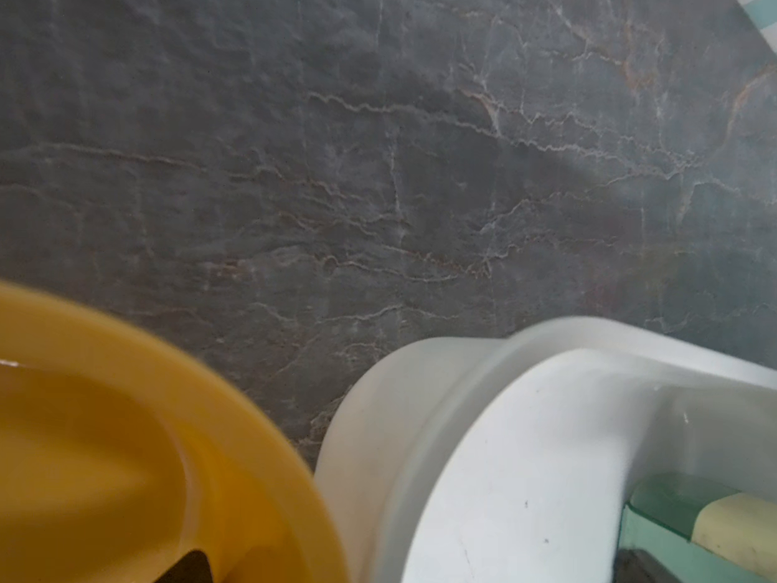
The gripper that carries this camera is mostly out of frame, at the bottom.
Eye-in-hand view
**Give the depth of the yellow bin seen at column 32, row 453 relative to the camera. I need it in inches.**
3.4 inches

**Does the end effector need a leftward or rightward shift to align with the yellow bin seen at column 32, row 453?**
left

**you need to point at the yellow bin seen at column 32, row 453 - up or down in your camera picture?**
up

